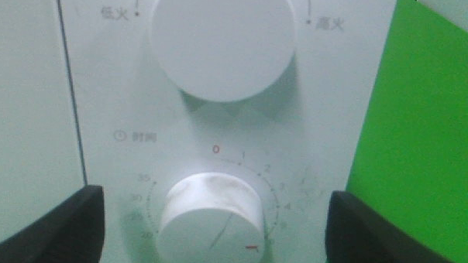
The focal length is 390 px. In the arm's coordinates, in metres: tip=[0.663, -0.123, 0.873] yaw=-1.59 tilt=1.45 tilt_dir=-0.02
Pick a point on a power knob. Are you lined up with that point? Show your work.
Power knob: pixel (221, 24)
Spot straight below the gripper: (221, 214)
Offset right in the picture: about -0.004 m
Offset up in the picture: about 0.000 m
Picture right, in the arm's axes = (cos(yaw), sin(yaw)) = (cos(-1.59), sin(-1.59)) = (-0.019, -1.000)
Picture up, in the arm's axes = (-sin(yaw), cos(yaw)) = (1.000, -0.019)
Move = offset right * picture right + offset up * picture up = -0.004 * (-0.019, -1.000) + 0.000 * (1.000, -0.019) = (0.000, 0.004) m
Goal = tip + move = (0.663, -0.123) + (0.000, 0.004) = (0.663, -0.119) m
Length of the move = sqrt(0.000^2 + 0.004^2) = 0.004 m
Lined up (within 0.02 m)? 0.004 < 0.02, so yes
